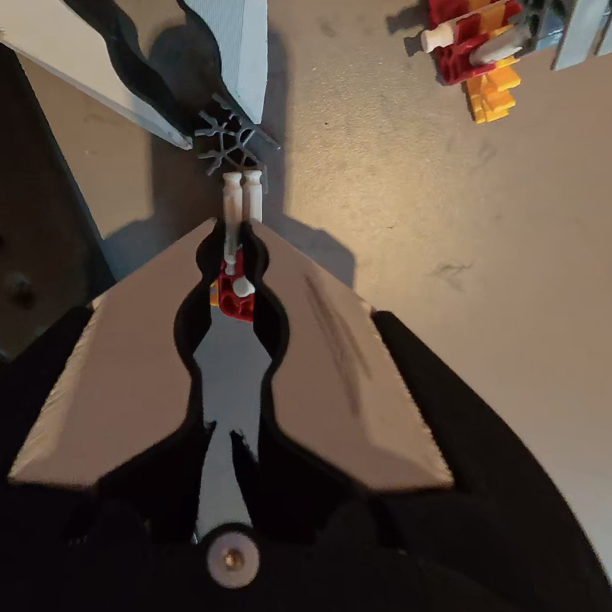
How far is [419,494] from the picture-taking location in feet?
0.224

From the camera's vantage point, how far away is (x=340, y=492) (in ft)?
0.228

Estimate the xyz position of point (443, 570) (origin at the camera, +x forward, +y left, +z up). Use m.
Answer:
(0.056, -0.015, -0.029)

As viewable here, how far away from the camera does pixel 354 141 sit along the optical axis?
6.08 inches

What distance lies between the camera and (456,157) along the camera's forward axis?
158mm

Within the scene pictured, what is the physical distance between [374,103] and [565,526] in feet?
0.419

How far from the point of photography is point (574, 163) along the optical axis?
0.523 feet

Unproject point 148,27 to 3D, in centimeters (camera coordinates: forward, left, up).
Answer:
(13.9, 5.4, 9.5)

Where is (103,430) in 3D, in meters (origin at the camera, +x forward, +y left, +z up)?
(0.068, 0.032, -0.019)

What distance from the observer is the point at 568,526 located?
0.222ft

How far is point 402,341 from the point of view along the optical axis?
93mm

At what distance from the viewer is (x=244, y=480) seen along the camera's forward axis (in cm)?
19.6

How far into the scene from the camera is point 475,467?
0.073 meters
